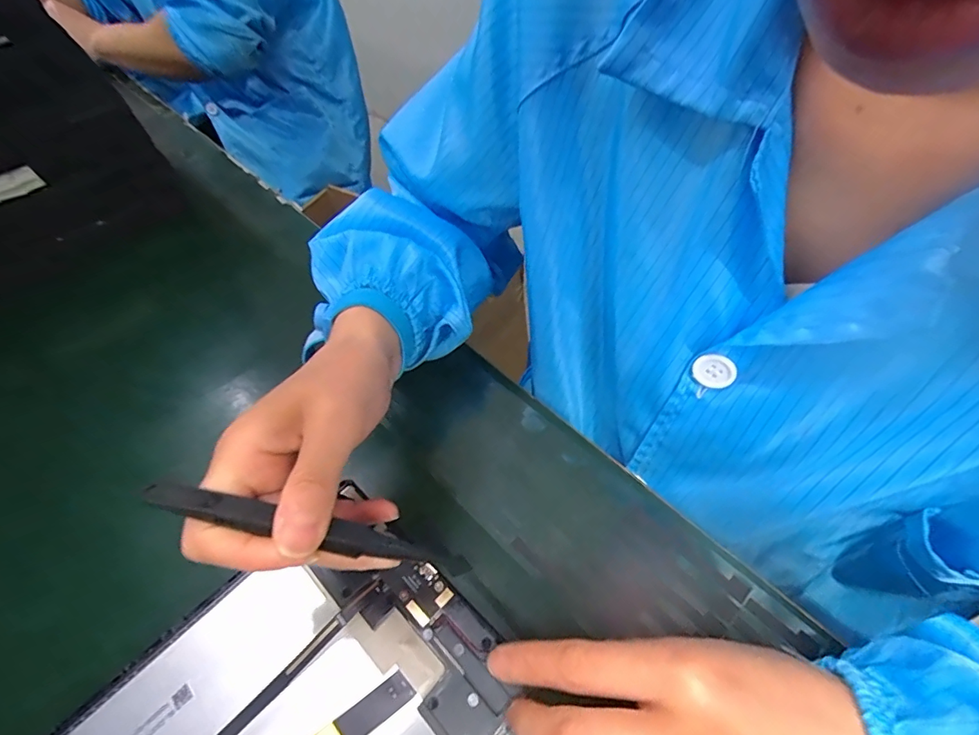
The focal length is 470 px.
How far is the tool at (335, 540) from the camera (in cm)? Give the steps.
Edges: (145, 491), (431, 557)
Real size parallel to the image plane ~ 11.5 cm
Size in pixels = sqrt((431 - 145)**2 + (557 - 491)**2) = 294 px
Distance from the camera = focal length * real size / size in pixels = 470 * 11.5 / 294 = 18.4 cm
